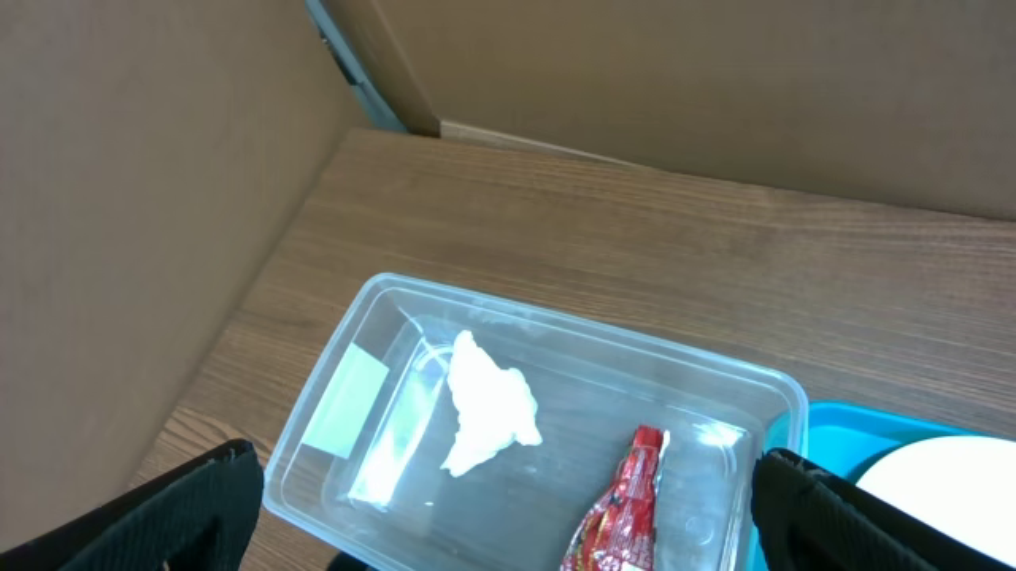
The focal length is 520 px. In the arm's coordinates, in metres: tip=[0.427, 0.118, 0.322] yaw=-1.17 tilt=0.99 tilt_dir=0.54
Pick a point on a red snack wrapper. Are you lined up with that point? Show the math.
Red snack wrapper: pixel (611, 546)
Going straight down, the gripper lands at: (598, 549)
Gap right in the picture ≈ 0.009 m
Gap up in the picture ≈ 0.001 m
Picture right, in the arm's axes = (cos(yaw), sin(yaw)) = (cos(-1.17), sin(-1.17)) = (0.390, -0.921)
Picture up, in the arm's axes = (-sin(yaw), cos(yaw)) = (0.921, 0.390)
Move = gap right × picture right + gap up × picture up = 0.009 × (0.390, -0.921) + 0.001 × (0.921, 0.390) = (0.004, -0.008) m
Target = tip + move = (0.427, 0.118) + (0.004, -0.008) = (0.431, 0.110) m
Length of the move = √(0.004² + (-0.008)²) = 0.009 m
Lined up (within 0.02 m)? 0.009 < 0.02, so yes
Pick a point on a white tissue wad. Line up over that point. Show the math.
White tissue wad: pixel (492, 397)
Going straight down, the gripper lands at: (598, 549)
Gap right in the picture ≈ -0.071 m
Gap up in the picture ≈ 0.104 m
Picture right, in the arm's axes = (cos(yaw), sin(yaw)) = (cos(-1.17), sin(-1.17)) = (0.390, -0.921)
Picture up, in the arm's axes = (-sin(yaw), cos(yaw)) = (0.921, 0.390)
Move = gap right × picture right + gap up × picture up = -0.071 × (0.390, -0.921) + 0.104 × (0.921, 0.390) = (0.068, 0.106) m
Target = tip + move = (0.427, 0.118) + (0.068, 0.106) = (0.495, 0.224) m
Length of the move = √(0.068² + 0.106²) = 0.126 m
Already lined up (within 0.02 m)? 0.126 ≥ 0.02, so no
